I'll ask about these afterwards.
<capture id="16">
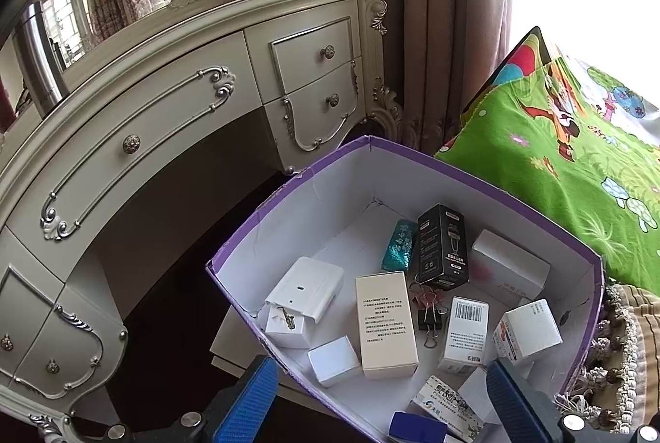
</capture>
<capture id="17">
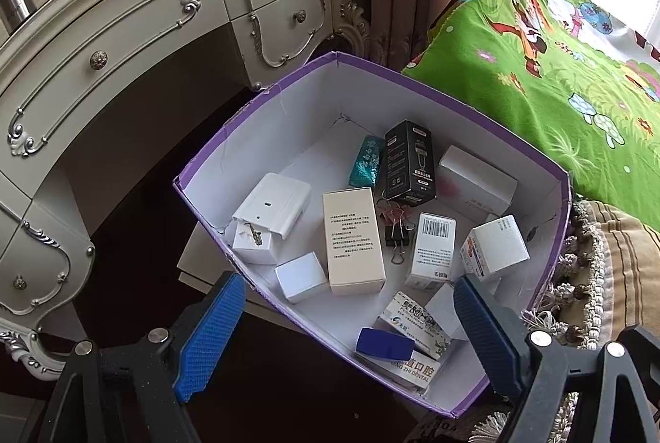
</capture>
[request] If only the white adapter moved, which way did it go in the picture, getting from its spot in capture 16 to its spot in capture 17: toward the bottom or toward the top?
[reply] toward the top
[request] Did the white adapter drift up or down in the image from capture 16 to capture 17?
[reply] up
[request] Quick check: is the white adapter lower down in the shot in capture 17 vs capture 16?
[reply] no
